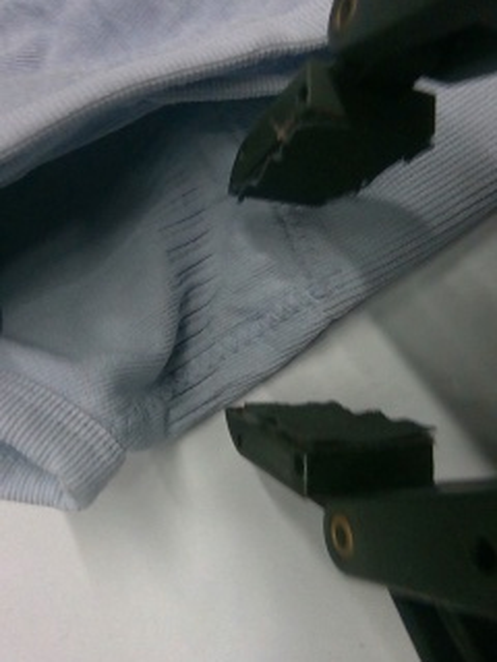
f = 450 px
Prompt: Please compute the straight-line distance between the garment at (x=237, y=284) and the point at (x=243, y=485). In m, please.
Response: about 0.050 m

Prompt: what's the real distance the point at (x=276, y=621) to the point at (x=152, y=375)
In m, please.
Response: about 0.064 m

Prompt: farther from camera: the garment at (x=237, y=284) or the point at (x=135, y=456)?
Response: the point at (x=135, y=456)

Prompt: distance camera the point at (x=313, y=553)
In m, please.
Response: about 0.101 m

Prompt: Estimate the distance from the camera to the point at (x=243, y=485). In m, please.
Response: about 0.111 m

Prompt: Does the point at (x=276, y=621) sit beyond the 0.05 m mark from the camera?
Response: yep

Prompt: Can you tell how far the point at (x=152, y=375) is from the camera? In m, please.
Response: about 0.095 m

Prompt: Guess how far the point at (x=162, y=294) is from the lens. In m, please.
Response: about 0.100 m

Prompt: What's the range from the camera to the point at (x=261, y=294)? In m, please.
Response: about 0.096 m

